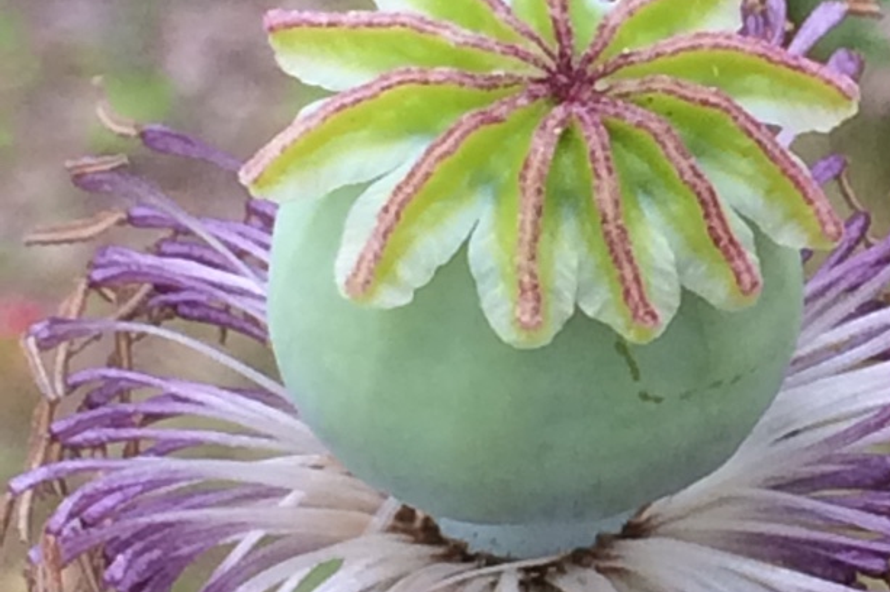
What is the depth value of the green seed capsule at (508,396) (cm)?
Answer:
10.7 cm
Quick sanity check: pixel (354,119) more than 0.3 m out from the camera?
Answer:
nope
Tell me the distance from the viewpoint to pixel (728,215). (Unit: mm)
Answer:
105 mm
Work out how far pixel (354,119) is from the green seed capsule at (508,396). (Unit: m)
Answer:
0.012 m
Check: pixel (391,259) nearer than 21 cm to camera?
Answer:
yep
